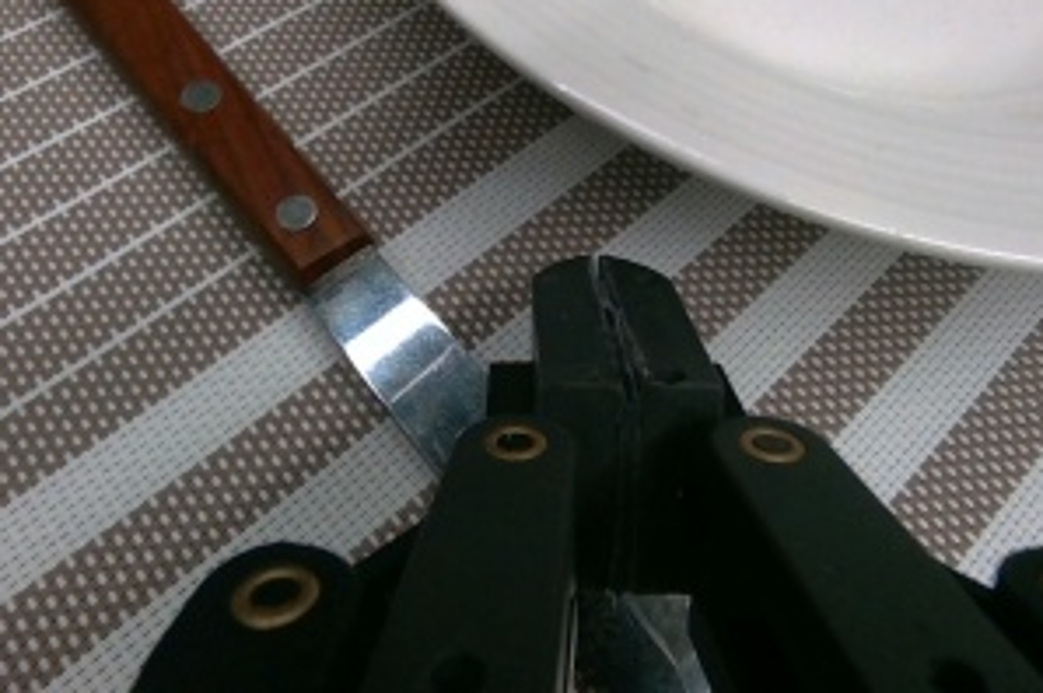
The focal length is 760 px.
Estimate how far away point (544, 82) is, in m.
0.093
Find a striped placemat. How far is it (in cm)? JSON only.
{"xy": [82, 418], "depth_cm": 10.5}
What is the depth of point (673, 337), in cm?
8.3
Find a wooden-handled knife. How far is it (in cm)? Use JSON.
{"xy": [418, 369], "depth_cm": 10.9}
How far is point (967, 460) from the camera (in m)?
0.112
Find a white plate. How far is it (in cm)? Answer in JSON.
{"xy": [932, 40], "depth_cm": 14.1}
